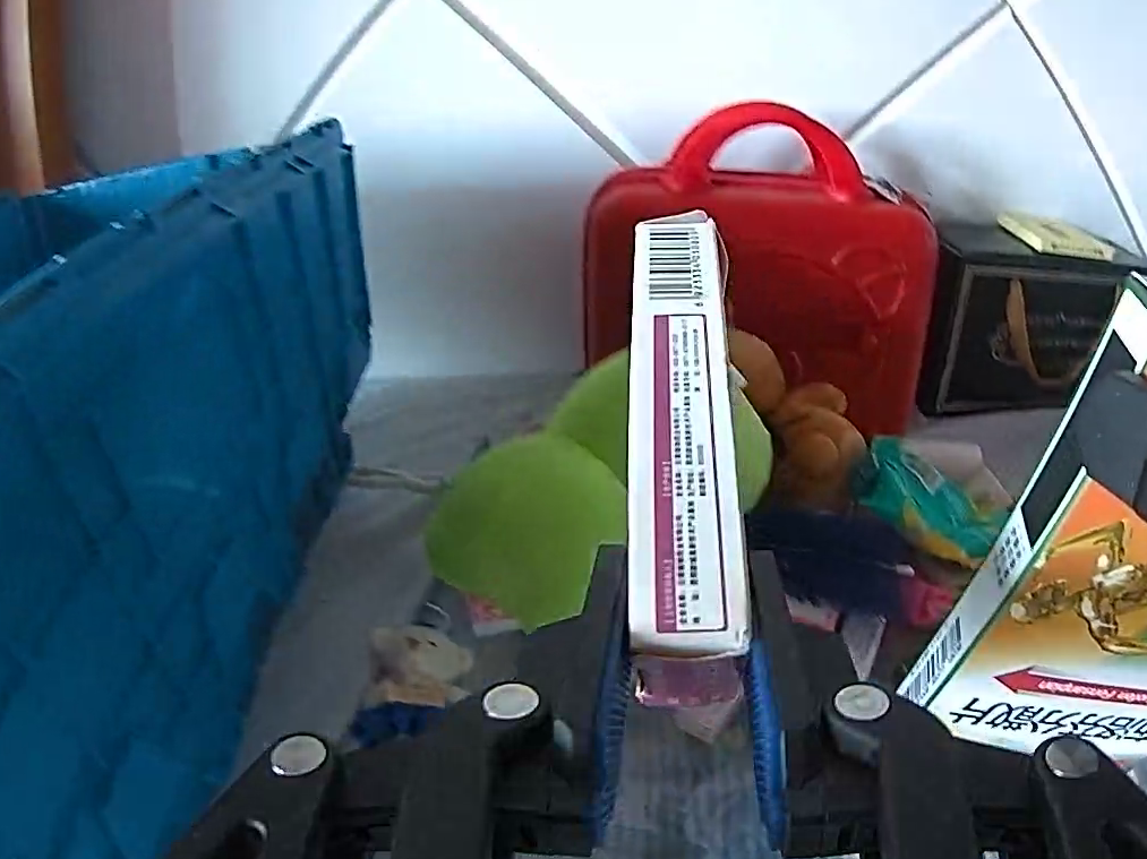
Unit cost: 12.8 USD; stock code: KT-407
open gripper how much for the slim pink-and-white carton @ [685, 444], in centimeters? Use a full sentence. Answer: The physical width of the slim pink-and-white carton @ [685, 444] comes out to 1.9 cm.
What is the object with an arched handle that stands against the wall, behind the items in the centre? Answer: A red carrying case
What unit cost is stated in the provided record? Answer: The stated unit cost is 12.8 USD.
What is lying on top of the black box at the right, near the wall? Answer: A small pale yellow item
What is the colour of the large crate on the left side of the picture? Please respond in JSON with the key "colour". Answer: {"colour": "blue"}
